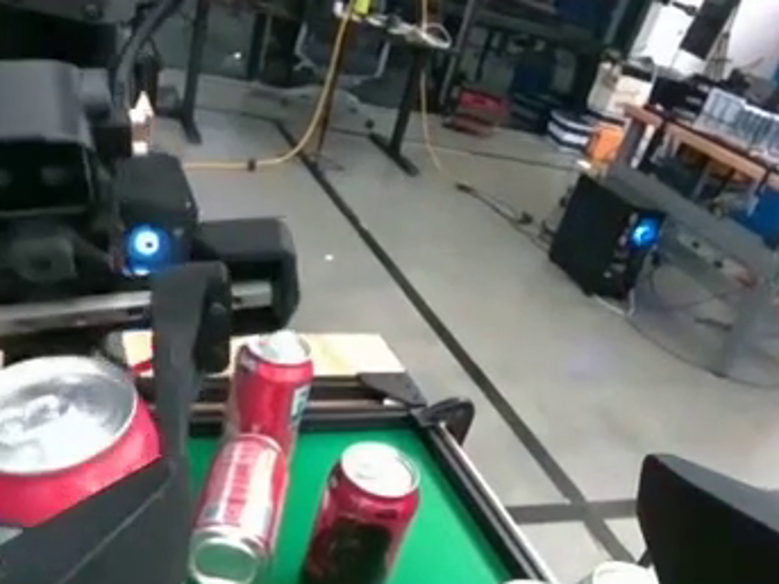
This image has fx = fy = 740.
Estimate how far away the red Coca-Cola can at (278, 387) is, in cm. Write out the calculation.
Physical span: about 6.4 cm
Opposite edges: (232, 379), (310, 394)
Span in the image = sqrt((310 - 232)^2 + (394 - 379)^2) = 79 px
Distance from the camera = focal length * physical span / span in the image = 740 * 6.4 / 79 = 59.9 cm
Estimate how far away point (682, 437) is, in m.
2.646
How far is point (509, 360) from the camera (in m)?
2.842
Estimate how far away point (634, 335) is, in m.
3.319
